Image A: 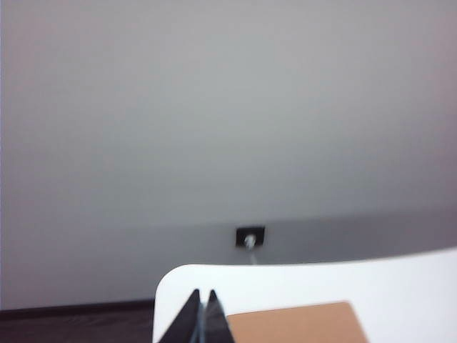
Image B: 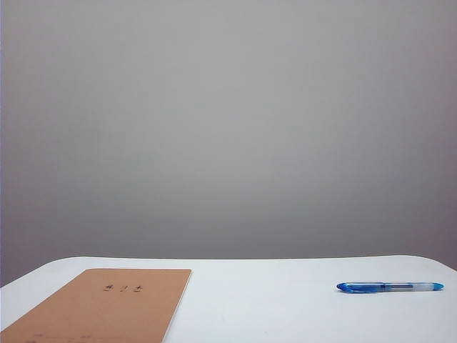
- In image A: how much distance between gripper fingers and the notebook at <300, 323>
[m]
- Roughly 0.403 metres.
